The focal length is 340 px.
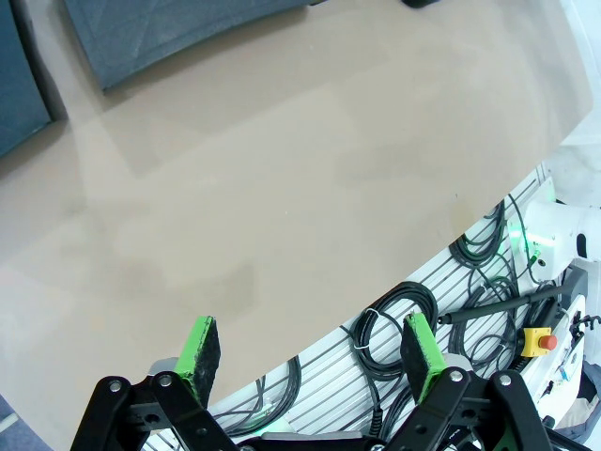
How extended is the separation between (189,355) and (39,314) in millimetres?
263

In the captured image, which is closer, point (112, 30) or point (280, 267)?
point (112, 30)

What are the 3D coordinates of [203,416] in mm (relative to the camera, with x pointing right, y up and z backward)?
(-25, -49, -77)

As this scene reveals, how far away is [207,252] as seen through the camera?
0.30 metres

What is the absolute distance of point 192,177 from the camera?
292mm

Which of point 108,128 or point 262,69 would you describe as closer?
point 108,128

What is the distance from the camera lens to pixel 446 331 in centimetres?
61.6

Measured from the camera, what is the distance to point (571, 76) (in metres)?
0.50

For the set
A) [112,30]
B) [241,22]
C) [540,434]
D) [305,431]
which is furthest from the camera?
[305,431]

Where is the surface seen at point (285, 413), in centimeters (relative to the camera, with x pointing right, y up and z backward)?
(-2.6, -31.4, -51.8)

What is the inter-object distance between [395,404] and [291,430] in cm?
20.2

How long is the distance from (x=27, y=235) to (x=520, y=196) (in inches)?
34.03

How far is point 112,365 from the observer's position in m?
0.28

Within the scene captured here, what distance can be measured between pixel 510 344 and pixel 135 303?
32.53 inches

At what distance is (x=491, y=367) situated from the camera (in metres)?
0.70

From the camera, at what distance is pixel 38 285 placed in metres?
0.25

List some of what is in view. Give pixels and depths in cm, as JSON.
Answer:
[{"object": "stand", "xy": [170, 28], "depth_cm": 20.9}, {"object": "bare table", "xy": [283, 188], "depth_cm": 32.2}]

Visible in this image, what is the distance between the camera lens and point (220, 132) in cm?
29.4
